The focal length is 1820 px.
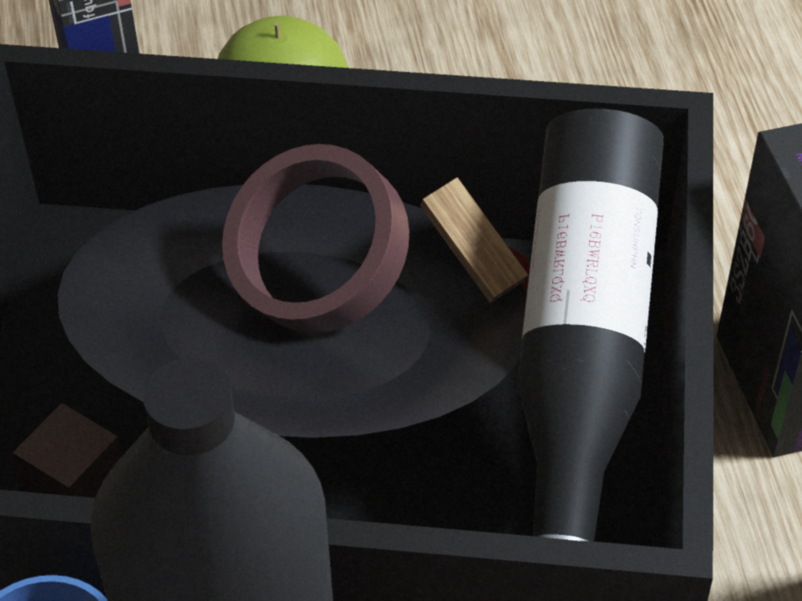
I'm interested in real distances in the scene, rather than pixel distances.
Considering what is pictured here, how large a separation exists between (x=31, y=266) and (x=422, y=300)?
0.248m

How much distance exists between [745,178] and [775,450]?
204 mm

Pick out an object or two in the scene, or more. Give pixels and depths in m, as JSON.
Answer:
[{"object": "plate", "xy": [275, 370], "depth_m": 0.894}, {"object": "block", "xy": [67, 455], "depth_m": 0.928}]

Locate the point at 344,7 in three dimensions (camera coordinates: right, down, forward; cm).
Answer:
(-3.7, -19.3, 119.9)

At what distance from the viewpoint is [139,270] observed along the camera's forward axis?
95.1 cm

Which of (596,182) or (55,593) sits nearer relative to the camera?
(55,593)

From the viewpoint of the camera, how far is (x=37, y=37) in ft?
3.884

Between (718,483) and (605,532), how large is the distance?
0.230ft

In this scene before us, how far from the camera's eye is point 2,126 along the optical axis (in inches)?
39.47

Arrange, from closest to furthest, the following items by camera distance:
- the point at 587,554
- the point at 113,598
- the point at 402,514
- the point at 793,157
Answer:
the point at 113,598
the point at 587,554
the point at 793,157
the point at 402,514

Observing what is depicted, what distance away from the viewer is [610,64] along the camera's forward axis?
1163 millimetres

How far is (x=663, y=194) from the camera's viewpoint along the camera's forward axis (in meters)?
1.023

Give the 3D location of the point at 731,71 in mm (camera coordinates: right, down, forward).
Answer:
(211, -146, 1158)

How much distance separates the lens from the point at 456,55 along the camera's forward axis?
1.169m

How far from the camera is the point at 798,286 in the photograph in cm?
88.5

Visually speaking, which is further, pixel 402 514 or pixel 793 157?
pixel 402 514

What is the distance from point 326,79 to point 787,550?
34.9 cm

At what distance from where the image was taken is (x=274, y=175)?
930mm
